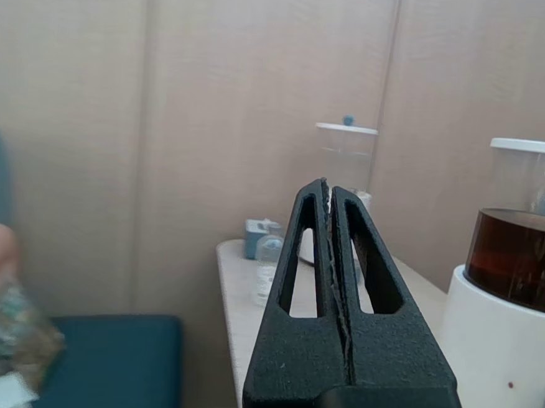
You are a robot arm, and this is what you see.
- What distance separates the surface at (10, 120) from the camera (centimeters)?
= 126.0
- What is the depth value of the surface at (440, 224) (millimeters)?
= 1656
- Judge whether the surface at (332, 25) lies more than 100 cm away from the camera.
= Yep
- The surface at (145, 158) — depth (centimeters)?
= 137.9
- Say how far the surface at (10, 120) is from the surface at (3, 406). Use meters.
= 0.805
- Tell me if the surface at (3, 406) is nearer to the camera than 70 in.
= Yep
